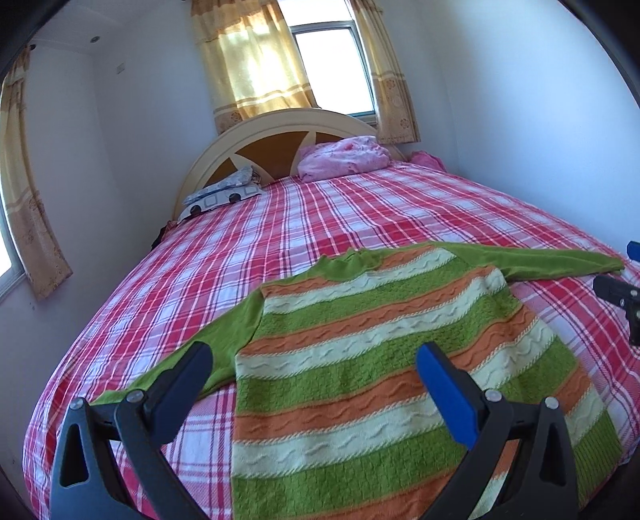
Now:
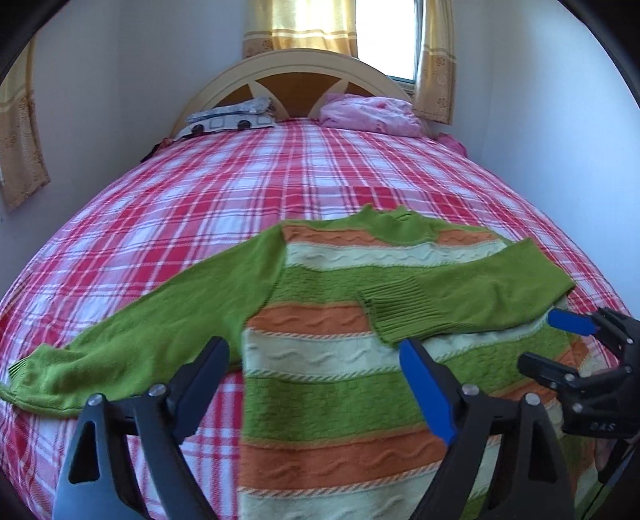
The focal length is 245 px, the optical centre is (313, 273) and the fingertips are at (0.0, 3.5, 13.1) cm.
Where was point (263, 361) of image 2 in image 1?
[245, 370]
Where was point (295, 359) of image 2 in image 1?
[265, 367]
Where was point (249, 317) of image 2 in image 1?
[239, 349]
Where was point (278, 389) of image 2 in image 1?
[254, 384]
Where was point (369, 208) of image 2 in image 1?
[324, 258]
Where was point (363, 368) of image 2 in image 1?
[307, 366]
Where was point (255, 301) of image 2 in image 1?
[244, 340]
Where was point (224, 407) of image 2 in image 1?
[228, 401]
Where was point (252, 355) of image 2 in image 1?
[239, 368]
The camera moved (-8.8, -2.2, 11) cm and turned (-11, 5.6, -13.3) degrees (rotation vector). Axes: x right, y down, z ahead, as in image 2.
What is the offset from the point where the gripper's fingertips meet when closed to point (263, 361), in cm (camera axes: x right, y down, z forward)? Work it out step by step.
In image 1: (245, 370)
Lens distortion: too large to triangulate
Depth by eye: about 15.9 cm
Right of the camera: about -3.5 cm
Down from the camera: about 6.0 cm
Offset = (right, down, depth) - fingertips = (-3.5, 6.0, 15.9) - (0.0, 3.5, 13.1) = (-3.5, 2.5, 2.8) cm
Between the fingers? no
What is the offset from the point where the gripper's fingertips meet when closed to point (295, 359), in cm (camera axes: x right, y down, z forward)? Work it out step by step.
In image 1: (265, 367)
Lens distortion: too large to triangulate
Depth by eye: about 16.6 cm
Right of the camera: about -1.3 cm
Down from the camera: about 6.1 cm
Offset = (right, down, depth) - fingertips = (-1.3, 6.1, 16.6) - (0.0, 3.5, 13.1) = (-1.3, 2.6, 3.5) cm
Between the fingers? no
